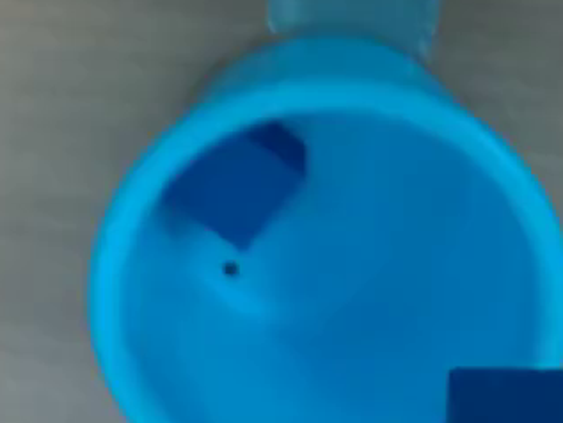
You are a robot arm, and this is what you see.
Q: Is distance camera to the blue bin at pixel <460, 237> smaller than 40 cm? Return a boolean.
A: true
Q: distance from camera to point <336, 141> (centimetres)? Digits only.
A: 28.2
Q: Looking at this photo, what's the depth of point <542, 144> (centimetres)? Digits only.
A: 29.0
